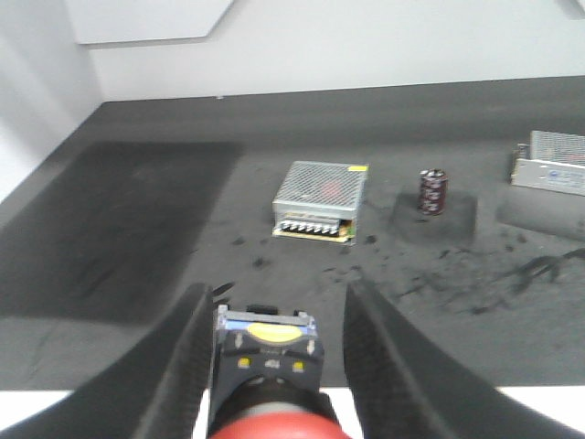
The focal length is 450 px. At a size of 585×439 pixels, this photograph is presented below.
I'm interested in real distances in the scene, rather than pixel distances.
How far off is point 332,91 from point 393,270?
1.884ft

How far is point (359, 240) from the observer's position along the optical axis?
52.0 cm

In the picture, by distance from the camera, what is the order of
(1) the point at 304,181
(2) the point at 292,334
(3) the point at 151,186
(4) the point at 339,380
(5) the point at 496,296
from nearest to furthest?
(2) the point at 292,334 < (4) the point at 339,380 < (5) the point at 496,296 < (1) the point at 304,181 < (3) the point at 151,186

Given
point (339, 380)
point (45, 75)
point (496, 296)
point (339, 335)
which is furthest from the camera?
point (45, 75)

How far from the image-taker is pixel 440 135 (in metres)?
0.74

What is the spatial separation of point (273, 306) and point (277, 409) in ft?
1.16

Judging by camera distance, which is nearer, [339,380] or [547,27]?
[339,380]

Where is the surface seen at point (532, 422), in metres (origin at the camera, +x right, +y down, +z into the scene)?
(0.037, 0.032, 0.066)

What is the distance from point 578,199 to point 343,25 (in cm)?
53.7

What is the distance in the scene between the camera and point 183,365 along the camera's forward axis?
84 mm

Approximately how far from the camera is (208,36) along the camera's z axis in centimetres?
91.5

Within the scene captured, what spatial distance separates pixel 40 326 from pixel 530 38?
38.03 inches

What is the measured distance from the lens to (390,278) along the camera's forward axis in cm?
46.5

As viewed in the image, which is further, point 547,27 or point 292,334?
point 547,27

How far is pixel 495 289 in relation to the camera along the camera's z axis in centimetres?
44.2

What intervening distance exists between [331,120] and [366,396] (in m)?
0.76

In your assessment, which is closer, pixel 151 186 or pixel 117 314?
pixel 117 314

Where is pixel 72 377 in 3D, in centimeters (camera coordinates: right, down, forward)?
(-17.9, 15.2, 39.2)

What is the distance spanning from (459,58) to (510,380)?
73.6cm

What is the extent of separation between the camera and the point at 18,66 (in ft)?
2.34

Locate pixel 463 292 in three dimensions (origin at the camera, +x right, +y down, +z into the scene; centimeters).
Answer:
(17.7, 8.9, 44.1)

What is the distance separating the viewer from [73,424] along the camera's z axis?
0.06m

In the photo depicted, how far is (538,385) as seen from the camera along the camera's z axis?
0.35 m
